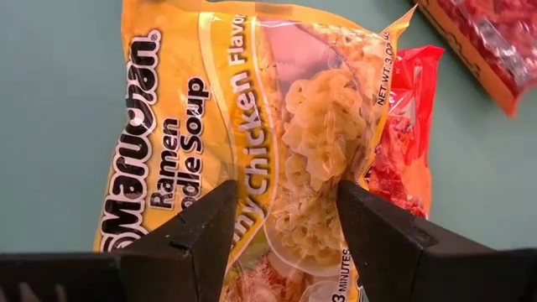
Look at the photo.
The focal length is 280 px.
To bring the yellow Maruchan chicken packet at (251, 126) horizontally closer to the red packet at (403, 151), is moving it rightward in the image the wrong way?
no

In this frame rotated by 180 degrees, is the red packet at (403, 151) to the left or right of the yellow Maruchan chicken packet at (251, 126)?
left

